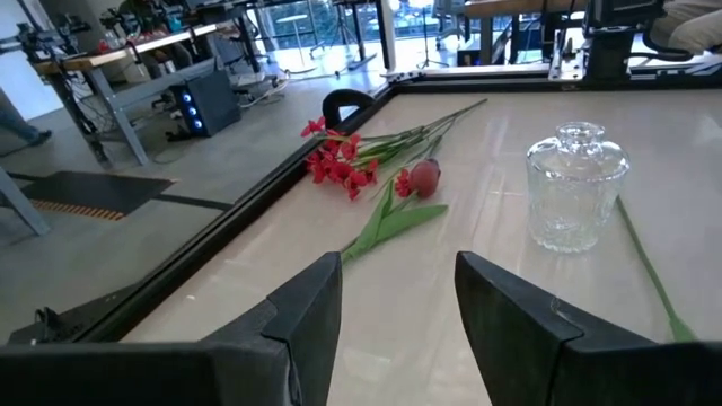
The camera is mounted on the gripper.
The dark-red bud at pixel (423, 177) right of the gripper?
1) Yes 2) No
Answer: 1
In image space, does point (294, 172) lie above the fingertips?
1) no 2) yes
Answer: 2
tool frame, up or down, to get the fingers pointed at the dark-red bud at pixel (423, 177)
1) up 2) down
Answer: 2
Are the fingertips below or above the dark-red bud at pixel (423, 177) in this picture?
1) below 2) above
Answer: 1
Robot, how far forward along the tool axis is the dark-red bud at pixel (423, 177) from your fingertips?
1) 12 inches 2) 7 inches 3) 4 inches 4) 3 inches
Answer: 1
